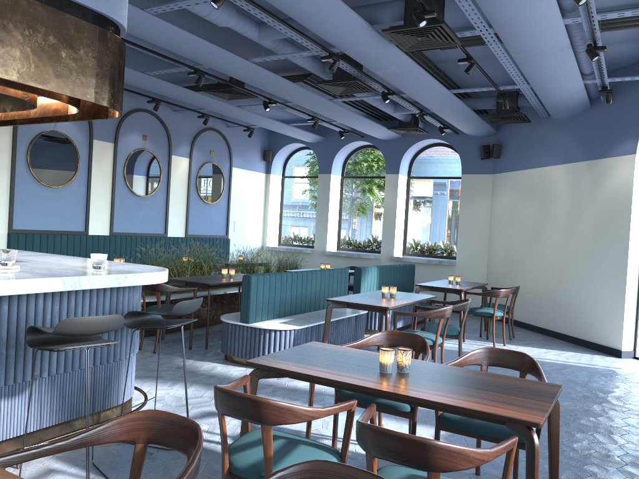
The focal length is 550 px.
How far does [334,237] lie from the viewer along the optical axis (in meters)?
12.5

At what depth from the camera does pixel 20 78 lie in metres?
3.19

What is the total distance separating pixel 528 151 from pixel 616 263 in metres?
2.72

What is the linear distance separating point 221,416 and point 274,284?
3.71 meters

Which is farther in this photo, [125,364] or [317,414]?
[125,364]

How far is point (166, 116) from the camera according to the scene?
10.2 m

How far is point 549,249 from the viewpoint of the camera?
8750 millimetres

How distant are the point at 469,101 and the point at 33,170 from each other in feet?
22.3

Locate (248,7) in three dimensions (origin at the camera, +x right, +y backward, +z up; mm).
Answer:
(-667, -5166, 2164)

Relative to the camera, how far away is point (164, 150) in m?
10.2

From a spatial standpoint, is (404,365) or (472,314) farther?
(472,314)

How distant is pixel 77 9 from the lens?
11.5ft

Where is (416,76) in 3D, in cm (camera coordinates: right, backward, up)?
(120, -682, 201)

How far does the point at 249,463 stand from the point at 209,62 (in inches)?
212

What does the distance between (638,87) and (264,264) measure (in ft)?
20.5

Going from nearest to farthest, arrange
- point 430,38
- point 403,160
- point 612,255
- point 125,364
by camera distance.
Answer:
1. point 125,364
2. point 430,38
3. point 612,255
4. point 403,160

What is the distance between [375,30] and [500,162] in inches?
217

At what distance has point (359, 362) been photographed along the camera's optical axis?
2992 millimetres

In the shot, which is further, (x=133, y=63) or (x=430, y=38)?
(x=133, y=63)

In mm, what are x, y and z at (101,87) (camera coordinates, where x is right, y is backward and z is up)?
(-1447, -3672, 1008)

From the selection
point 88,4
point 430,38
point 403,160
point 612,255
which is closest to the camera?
point 88,4

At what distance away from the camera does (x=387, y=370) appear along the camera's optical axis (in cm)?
278

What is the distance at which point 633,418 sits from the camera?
473 cm
